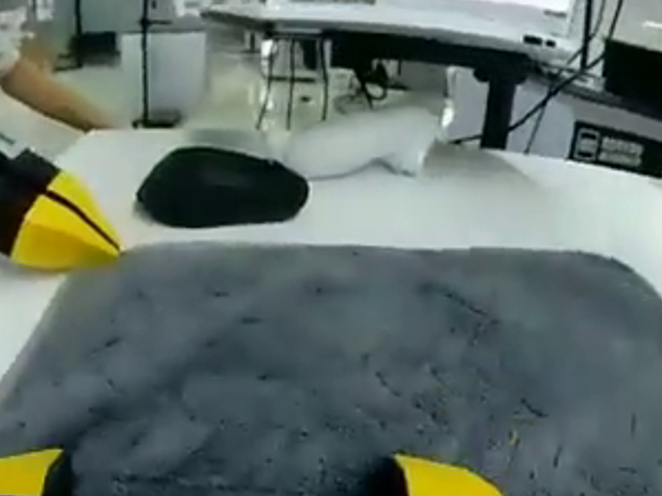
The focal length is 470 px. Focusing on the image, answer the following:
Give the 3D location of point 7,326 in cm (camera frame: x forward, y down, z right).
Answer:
(15.2, 3.3, -12.7)

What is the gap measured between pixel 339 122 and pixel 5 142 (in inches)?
9.25

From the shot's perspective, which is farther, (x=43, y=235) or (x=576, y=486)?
(x=43, y=235)

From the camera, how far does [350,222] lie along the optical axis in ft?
0.926

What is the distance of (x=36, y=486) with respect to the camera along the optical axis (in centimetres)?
7.8

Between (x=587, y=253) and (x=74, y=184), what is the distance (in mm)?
303

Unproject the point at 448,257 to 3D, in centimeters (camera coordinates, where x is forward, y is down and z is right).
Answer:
(24.5, 0.5, 6.3)

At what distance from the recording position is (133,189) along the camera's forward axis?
11.64 inches

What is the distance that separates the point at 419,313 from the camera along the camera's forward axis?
0.646 feet

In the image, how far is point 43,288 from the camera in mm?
178

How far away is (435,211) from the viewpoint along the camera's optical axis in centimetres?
31.7

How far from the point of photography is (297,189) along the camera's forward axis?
27.3 centimetres

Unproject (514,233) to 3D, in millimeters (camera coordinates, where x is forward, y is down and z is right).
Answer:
(299, -9, 125)

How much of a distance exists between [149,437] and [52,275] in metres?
0.110

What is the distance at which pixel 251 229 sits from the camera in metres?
0.261

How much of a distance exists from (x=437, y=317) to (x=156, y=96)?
3.551 m

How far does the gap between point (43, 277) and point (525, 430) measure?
210 millimetres

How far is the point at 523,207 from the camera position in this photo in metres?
0.350

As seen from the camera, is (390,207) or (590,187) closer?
(390,207)

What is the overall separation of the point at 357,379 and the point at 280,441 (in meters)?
0.038

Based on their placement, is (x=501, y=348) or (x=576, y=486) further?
(x=501, y=348)

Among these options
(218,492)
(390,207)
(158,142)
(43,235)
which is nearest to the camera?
(218,492)

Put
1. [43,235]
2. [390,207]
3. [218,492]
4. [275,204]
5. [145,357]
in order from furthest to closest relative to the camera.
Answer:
[390,207] > [275,204] > [43,235] > [145,357] > [218,492]
